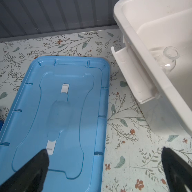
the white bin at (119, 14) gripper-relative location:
Right by 25 millimeters / up by 103 millimeters / forward by 152 millimeters.
